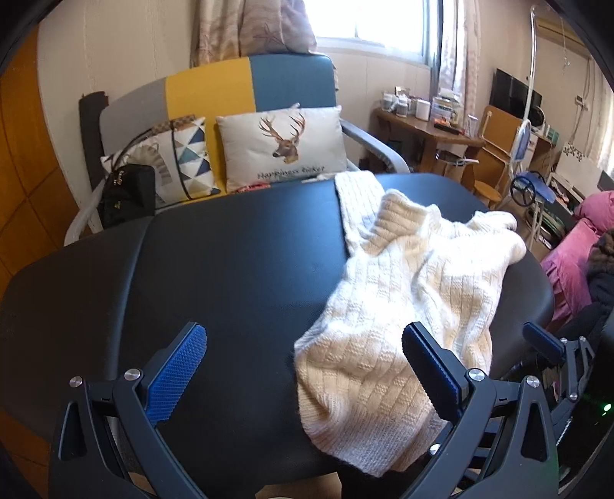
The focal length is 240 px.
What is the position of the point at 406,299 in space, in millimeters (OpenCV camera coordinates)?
(143, 62, 304)

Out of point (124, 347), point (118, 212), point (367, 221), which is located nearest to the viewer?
point (124, 347)

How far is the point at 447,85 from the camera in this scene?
1.265 m

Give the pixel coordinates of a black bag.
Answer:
(127, 191)

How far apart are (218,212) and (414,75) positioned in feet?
6.020

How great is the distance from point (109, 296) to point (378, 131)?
1.794 meters

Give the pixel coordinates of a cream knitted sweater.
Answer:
[406,291]

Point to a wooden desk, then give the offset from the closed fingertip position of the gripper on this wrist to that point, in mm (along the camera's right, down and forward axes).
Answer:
[429,130], offset (765, -795, 1018)

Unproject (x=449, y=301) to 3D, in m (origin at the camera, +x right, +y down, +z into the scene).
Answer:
(0.215, 0.069, 0.297)

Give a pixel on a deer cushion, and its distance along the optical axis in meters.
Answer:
(284, 146), 0.893 meters

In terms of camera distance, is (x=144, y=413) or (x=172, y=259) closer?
(x=144, y=413)

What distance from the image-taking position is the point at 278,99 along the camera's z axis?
846mm

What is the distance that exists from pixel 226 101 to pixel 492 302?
1.061 meters

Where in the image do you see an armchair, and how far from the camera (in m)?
(250, 84), 0.780 m

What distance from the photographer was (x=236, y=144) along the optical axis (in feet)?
2.757

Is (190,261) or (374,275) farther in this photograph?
(190,261)

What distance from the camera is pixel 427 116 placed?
4.230 feet

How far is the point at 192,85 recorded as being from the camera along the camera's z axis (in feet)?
2.301

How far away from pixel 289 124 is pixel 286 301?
80.3cm

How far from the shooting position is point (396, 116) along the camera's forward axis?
1.274 metres

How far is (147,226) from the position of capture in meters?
0.512

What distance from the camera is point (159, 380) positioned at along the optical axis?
65mm

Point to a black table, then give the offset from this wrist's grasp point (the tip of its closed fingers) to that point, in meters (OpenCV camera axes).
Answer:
[230, 268], offset (-0.127, -0.011, 0.262)
